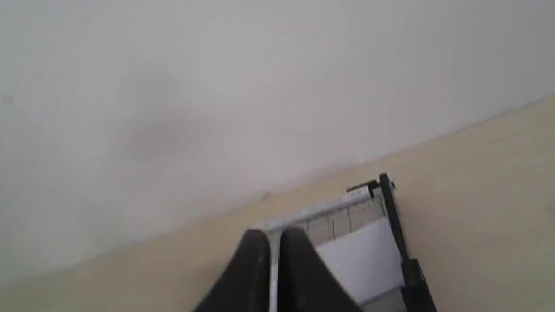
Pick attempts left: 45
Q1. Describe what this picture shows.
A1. A tilted view of a tan surface against a pale wall, with a white and black rack-like object partly hidden behind the dark gripper fingers at the bottom.

Q2. how far is the point at column 361, row 258 off the gripper centerline, left or right? Measure in cm.
A2. right 8.9

Q3. How far should the end effector advance along its axis to be level with the point at column 361, row 258? Measure in cm. Number only.
A3. 30.7

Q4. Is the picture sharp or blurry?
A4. It is rather blurry, with soft edges and little fine detail.

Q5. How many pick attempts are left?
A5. 45 attempts

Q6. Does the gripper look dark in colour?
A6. Yes, its fingers look black.

